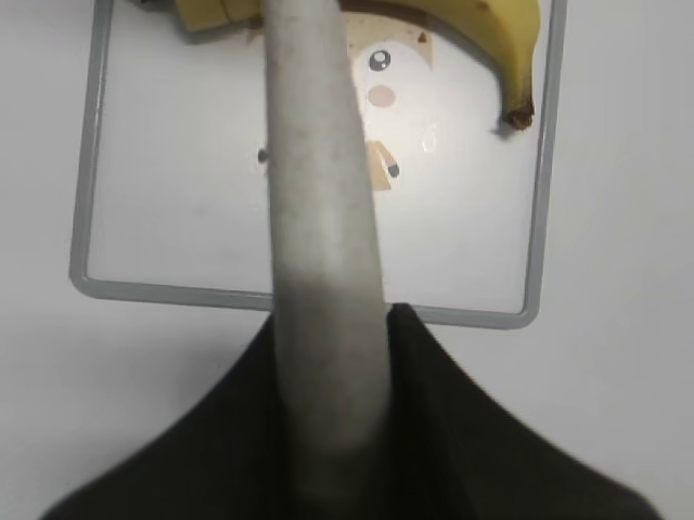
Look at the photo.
Operator: What's the distance from my viewpoint to pixel x=676, y=161?
Robot: Roughly 27.3 cm.
Operator: Give me the depth of pixel x=243, y=25.
Robot: Roughly 24.9 cm.
Operator: Report the depth value at pixel x=218, y=209.
Robot: Roughly 25.1 cm.
Operator: Estimate the camera's range to pixel x=634, y=408.
Robot: Roughly 27.6 cm.
Operator: Report the depth value at pixel x=387, y=417.
Robot: Roughly 9.2 cm.
Operator: How distant is pixel x=243, y=25 from pixel x=218, y=209?
Robot: Roughly 8.7 cm.
Operator: How much distance separates the camera from pixel x=527, y=397?
Robot: Roughly 27.2 cm.
